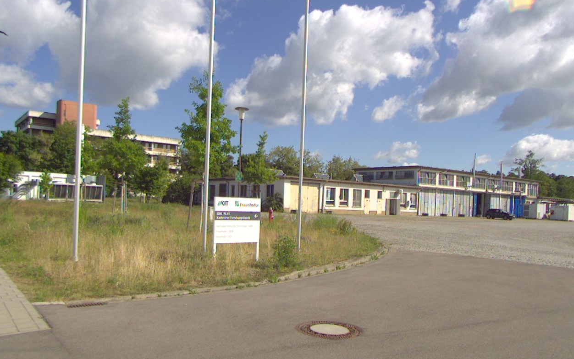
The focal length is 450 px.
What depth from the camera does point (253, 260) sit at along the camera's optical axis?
10013 mm

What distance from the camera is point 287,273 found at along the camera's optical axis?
919 centimetres

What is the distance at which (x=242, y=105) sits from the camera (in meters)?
20.5

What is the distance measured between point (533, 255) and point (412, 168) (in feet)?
189

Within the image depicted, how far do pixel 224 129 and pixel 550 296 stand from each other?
1213 cm

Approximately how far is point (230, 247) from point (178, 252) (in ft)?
6.48

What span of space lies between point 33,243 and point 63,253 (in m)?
1.75

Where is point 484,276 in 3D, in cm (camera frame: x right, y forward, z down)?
(419, 982, 199)

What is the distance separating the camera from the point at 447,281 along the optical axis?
352 inches

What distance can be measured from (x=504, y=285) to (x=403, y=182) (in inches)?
2374

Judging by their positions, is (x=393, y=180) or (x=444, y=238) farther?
(x=393, y=180)

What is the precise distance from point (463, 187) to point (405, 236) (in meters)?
62.8

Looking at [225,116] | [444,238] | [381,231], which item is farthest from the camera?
[381,231]

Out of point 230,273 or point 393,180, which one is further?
point 393,180

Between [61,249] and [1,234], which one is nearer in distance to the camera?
[61,249]

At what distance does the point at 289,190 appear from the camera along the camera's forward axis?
5463 centimetres

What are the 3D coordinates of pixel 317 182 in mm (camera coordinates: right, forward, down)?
(3769, 57354, 426)

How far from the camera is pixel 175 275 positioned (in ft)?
26.3

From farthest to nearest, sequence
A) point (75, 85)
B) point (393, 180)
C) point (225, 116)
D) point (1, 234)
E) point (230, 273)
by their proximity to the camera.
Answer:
point (393, 180) → point (225, 116) → point (1, 234) → point (75, 85) → point (230, 273)

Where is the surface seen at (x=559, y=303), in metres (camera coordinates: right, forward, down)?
(4.17, 7.17, 1.83)

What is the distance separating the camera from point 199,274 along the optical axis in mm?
8159

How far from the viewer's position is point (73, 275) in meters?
7.32

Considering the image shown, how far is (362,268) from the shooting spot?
34.0ft
